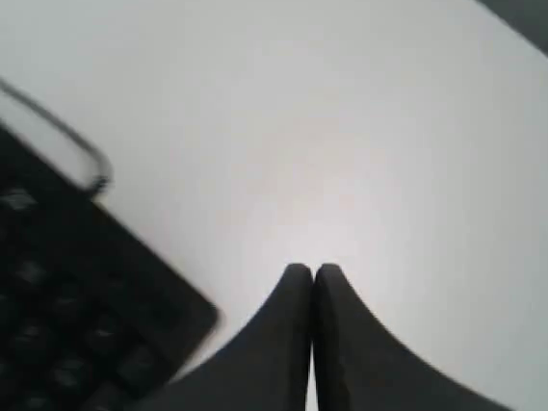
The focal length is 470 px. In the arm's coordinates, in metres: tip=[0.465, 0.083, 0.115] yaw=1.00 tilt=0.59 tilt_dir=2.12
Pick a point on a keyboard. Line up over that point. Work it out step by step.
Keyboard: pixel (101, 322)
Going straight down, the gripper lands at: (233, 295)
Offset right in the picture ~ -0.058 m
Offset up in the picture ~ -0.009 m
Picture right, in the arm's axes = (cos(yaw), sin(yaw)) = (cos(1.00), sin(1.00)) = (0.540, 0.841)
Picture up, in the arm's axes = (-sin(yaw), cos(yaw)) = (-0.841, 0.540)
Move = offset right * picture right + offset up * picture up = -0.058 * (0.540, 0.841) + (-0.009) * (-0.841, 0.540) = (-0.024, -0.054) m
Target = tip + move = (0.465, 0.083) + (-0.024, -0.054) = (0.441, 0.029) m
Distance to move = sqrt((-0.024)**2 + (-0.054)**2) = 0.059 m
Already lined up (within 0.02 m)? 0.059 >= 0.02, so no
